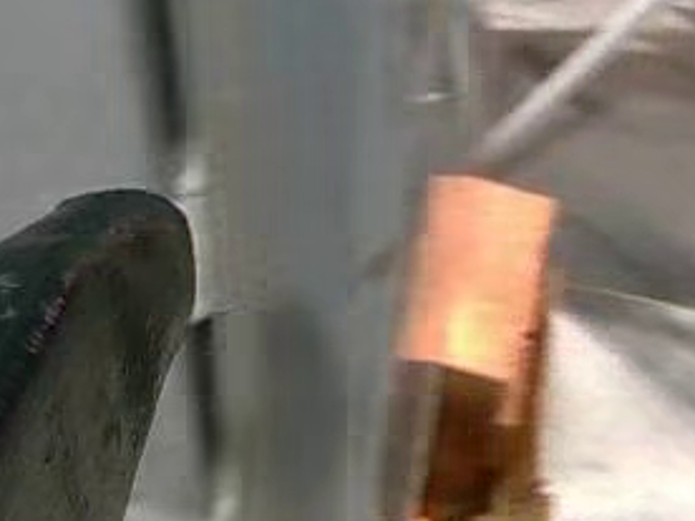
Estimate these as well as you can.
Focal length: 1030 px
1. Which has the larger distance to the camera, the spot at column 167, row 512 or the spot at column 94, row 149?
spot at column 167, row 512
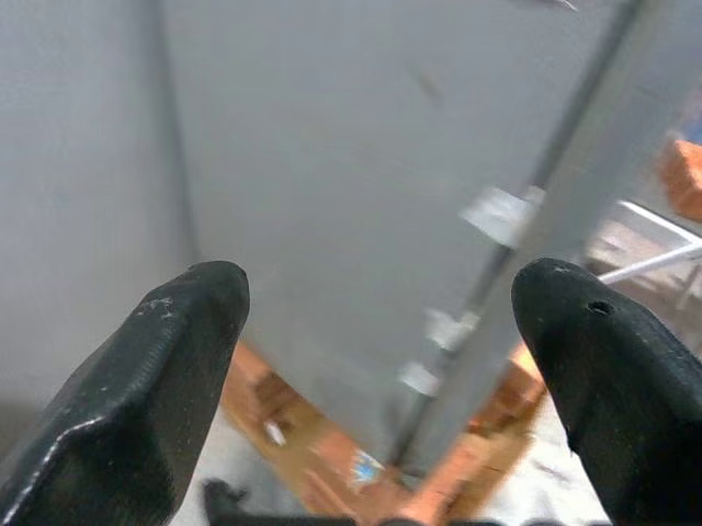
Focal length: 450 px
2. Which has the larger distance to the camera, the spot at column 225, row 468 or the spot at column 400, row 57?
spot at column 225, row 468
